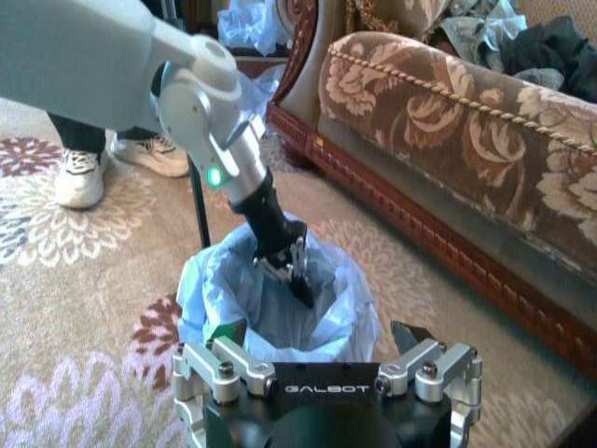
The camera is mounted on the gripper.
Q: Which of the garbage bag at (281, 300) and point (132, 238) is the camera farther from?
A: Point (132, 238)
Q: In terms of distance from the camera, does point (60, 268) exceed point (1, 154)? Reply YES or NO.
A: NO
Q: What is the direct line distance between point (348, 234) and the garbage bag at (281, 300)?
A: 0.59 meters
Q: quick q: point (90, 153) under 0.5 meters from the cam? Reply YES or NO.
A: NO
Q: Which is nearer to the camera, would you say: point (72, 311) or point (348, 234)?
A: Point (72, 311)
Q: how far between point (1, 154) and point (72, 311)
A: 0.64 meters
